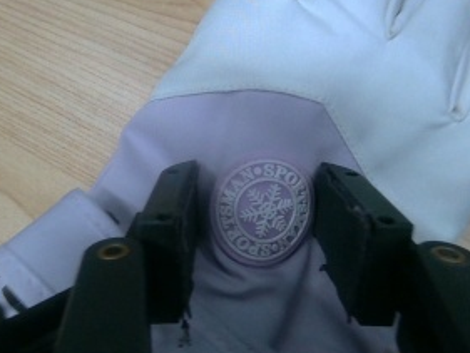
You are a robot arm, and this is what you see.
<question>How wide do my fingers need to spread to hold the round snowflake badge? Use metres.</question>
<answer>0.025 m.</answer>
